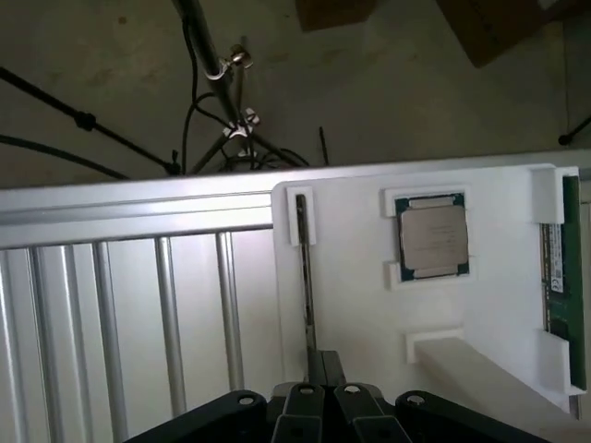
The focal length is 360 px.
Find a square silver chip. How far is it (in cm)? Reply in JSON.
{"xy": [431, 236], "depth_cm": 22.7}
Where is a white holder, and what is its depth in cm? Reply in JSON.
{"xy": [489, 313], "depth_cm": 24.5}
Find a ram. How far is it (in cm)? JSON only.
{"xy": [558, 276], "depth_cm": 23.3}
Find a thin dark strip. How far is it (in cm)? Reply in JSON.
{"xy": [305, 276], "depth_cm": 22.2}
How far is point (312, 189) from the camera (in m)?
0.233
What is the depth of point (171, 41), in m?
1.054
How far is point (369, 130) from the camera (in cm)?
109.2
